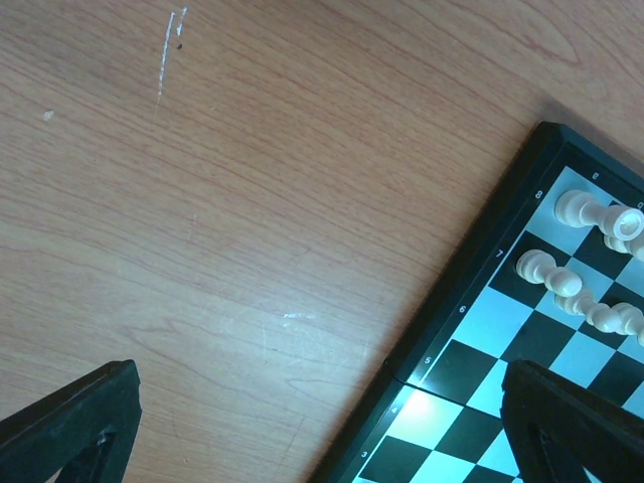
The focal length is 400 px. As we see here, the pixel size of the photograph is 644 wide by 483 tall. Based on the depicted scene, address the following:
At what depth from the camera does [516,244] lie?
0.183 meters

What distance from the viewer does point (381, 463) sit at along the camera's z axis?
216 mm

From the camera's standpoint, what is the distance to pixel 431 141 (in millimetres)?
178

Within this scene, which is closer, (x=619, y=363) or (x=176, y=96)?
(x=176, y=96)

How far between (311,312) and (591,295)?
13.6cm

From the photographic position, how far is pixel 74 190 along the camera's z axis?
16.3 centimetres

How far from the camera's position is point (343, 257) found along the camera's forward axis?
0.190 metres

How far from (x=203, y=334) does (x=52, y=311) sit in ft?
0.223

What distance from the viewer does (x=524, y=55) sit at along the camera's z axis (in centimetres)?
17.2

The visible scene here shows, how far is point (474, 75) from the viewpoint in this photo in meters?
0.172

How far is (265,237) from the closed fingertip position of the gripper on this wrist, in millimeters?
97

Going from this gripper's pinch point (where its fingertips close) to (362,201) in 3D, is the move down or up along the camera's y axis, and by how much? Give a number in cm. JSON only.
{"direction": "up", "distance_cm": 5.4}

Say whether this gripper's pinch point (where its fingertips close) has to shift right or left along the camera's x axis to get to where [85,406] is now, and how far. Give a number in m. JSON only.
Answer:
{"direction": "left", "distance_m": 0.045}

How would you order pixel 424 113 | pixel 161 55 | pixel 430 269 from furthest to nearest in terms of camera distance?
pixel 430 269, pixel 424 113, pixel 161 55

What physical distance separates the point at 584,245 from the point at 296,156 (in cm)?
14.4

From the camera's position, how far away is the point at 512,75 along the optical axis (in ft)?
0.570

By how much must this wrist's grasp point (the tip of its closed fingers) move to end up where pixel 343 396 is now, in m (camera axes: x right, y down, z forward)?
(0.013, 0.050, 0.122)

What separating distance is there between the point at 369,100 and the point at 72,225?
0.453 feet

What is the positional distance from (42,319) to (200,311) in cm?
7.1

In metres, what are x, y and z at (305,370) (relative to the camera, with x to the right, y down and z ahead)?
(-0.007, 0.067, 0.208)

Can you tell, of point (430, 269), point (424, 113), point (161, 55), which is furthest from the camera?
point (430, 269)

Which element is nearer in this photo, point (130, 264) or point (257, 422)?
point (130, 264)

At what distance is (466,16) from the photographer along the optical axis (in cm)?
16.3

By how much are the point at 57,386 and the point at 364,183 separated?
17.8 centimetres

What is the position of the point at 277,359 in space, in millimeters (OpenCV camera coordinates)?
(-21, 60, 203)

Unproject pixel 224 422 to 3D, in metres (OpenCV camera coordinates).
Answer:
(-0.050, 0.096, 0.211)

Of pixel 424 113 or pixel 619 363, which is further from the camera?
pixel 619 363
